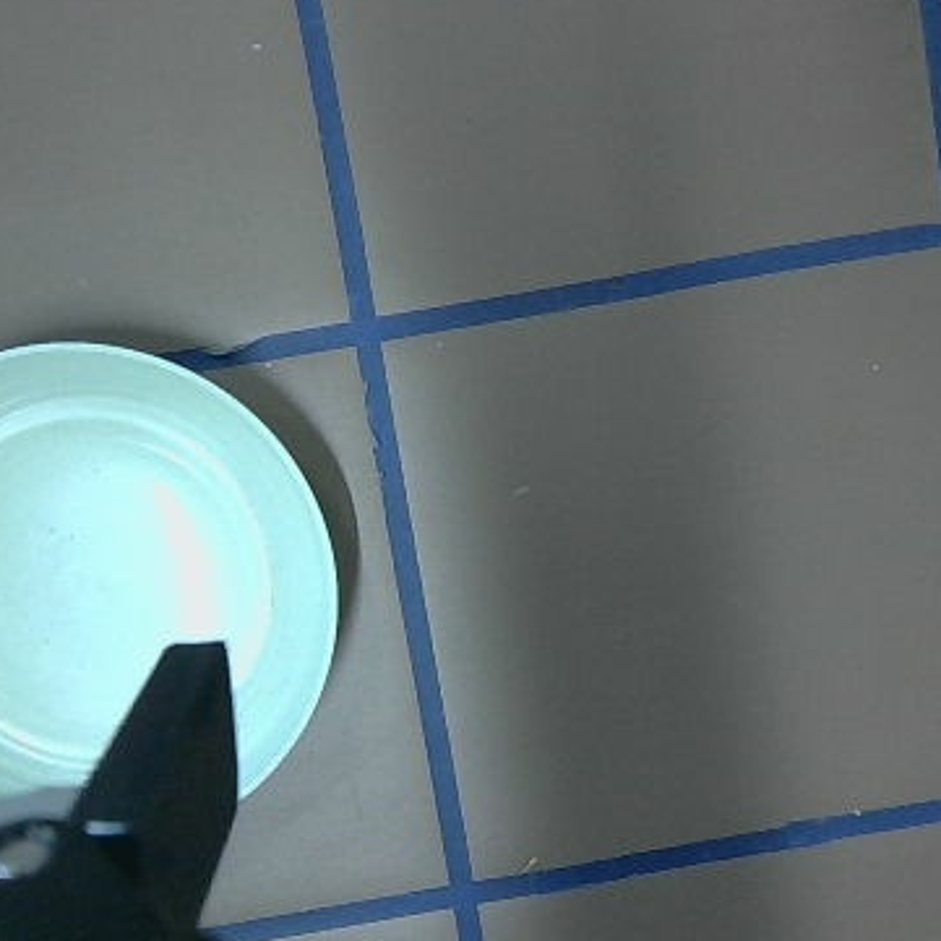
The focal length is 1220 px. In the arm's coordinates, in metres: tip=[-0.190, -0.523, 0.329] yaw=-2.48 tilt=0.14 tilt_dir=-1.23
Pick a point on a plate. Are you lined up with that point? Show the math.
Plate: pixel (66, 509)
Going straight down, the gripper lands at: (521, 416)
Offset right in the image ≈ -0.172 m
Offset up in the image ≈ -0.032 m
Image right, in the arm's axes = (cos(yaw), sin(yaw)) = (cos(-2.48), sin(-2.48)) = (-0.789, -0.614)
Image up, in the arm's axes = (-sin(yaw), cos(yaw)) = (0.614, -0.789)
Move = offset right * image right + offset up * image up = -0.172 * (-0.789, -0.614) + (-0.032) * (0.614, -0.789) = (0.116, 0.131) m
New position = tip + move = (-0.190, -0.523) + (0.116, 0.131) = (-0.074, -0.392) m
Distance to move = sqrt(0.116^2 + 0.131^2) = 0.175 m
Lined up (within 0.02 m)? 0.175 >= 0.02, so no
